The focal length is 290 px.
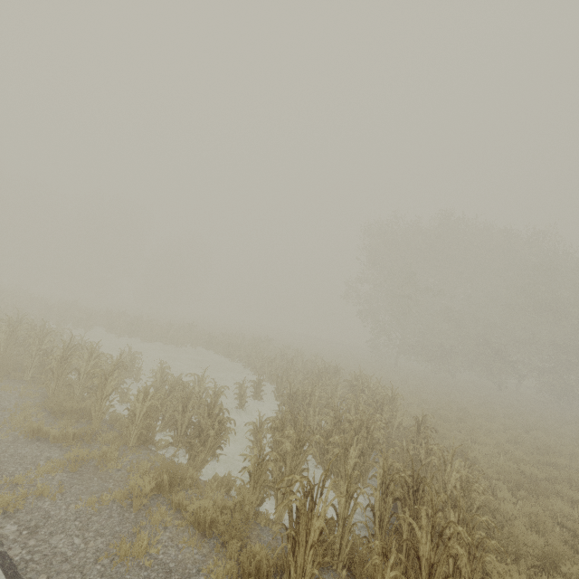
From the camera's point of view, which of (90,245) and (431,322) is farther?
(90,245)

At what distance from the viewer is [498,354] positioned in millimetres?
23984

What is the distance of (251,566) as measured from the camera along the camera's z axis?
414 centimetres

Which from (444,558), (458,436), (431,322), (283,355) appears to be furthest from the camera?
(431,322)

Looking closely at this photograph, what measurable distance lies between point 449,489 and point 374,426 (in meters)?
2.42

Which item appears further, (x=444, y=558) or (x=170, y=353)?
(x=170, y=353)

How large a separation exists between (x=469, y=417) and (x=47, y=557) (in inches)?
712

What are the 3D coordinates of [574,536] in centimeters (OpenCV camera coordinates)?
(661, 571, 671)

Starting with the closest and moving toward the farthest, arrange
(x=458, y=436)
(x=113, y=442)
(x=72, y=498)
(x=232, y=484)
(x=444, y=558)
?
(x=444, y=558), (x=72, y=498), (x=232, y=484), (x=113, y=442), (x=458, y=436)

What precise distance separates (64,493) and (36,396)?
5313mm

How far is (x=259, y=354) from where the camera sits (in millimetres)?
20125

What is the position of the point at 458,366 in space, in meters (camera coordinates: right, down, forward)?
(16.17, 7.41, 27.75)

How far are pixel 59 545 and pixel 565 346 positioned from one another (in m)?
31.9

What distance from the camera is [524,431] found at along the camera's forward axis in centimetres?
1572

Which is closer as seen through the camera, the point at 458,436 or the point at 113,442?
the point at 113,442

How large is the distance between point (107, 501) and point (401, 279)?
1104 inches

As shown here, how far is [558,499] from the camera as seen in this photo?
8.04m

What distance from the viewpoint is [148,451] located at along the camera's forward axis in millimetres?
7125

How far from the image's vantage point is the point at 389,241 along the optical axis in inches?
1142

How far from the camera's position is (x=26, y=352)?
10836 mm

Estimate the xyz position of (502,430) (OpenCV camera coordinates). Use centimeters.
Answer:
(1071, 707, 1455)
